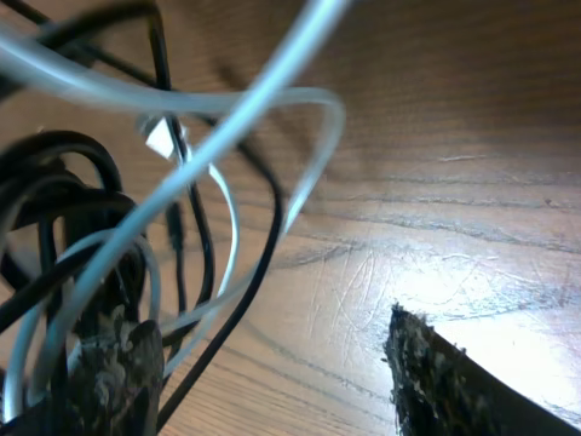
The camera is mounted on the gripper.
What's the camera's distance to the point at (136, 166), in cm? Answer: About 25.7 centimeters
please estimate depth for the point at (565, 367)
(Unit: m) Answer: About 0.151 meters
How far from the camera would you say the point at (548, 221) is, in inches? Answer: About 5.7 inches
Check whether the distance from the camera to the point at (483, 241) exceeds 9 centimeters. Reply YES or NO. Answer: YES
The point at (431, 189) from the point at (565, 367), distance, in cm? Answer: About 8.1 centimeters
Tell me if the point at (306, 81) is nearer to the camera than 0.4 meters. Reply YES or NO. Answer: YES
